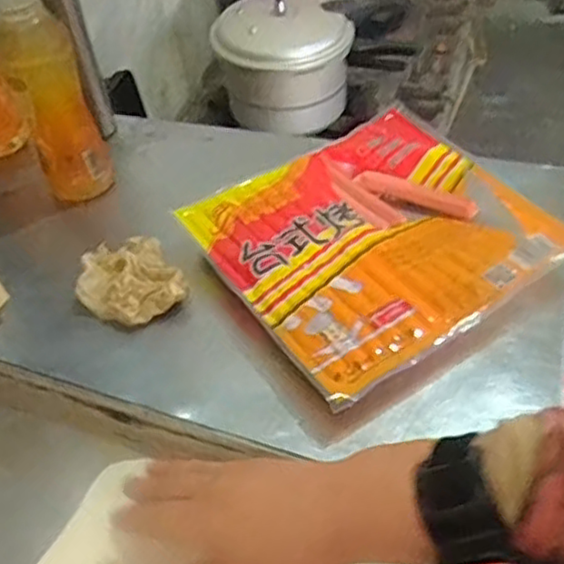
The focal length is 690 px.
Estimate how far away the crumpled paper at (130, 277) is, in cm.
65.0
